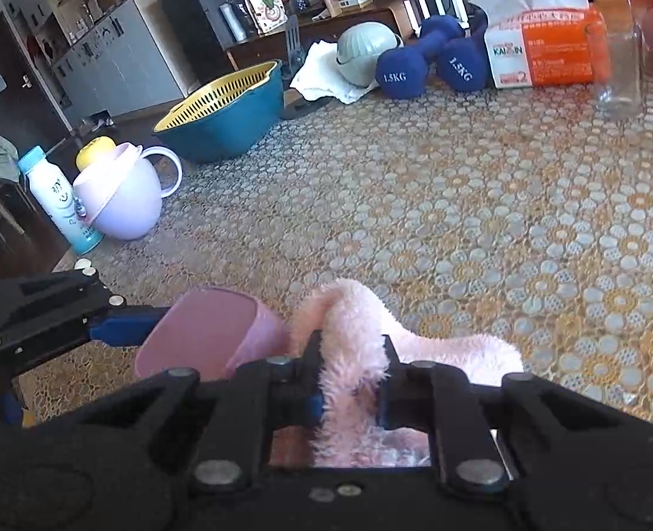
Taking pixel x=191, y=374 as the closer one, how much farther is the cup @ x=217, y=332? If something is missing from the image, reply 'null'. Approx. 7.0cm
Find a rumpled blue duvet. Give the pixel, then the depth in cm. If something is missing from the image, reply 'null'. null
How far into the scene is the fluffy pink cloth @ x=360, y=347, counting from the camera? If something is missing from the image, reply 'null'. Approx. 11.8cm
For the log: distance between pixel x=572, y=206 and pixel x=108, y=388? Approx. 37.8cm
